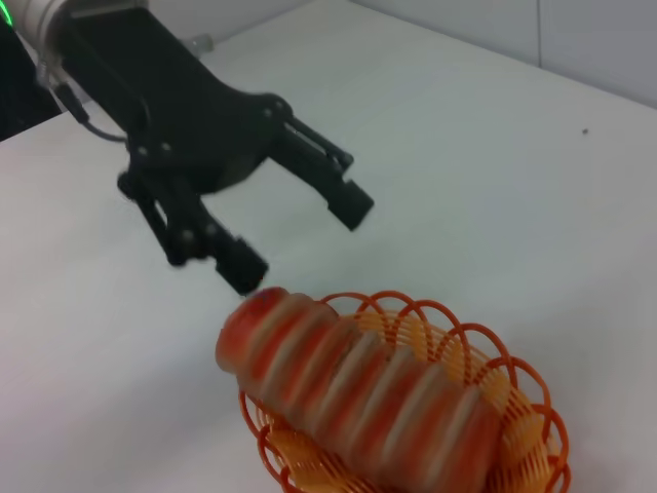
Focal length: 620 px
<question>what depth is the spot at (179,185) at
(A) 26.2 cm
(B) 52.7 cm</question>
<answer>A</answer>
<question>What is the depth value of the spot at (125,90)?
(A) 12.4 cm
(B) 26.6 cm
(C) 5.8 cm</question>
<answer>B</answer>
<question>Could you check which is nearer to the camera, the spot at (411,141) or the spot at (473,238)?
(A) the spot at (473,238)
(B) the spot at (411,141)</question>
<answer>A</answer>
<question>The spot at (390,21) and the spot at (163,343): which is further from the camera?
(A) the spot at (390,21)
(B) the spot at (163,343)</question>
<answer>A</answer>
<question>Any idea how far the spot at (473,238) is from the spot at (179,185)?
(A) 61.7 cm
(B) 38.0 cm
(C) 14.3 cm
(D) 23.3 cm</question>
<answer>D</answer>
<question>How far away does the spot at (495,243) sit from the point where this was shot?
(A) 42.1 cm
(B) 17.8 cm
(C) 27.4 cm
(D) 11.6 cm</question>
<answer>A</answer>
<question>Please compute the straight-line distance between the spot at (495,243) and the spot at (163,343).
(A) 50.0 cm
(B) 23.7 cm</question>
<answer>B</answer>
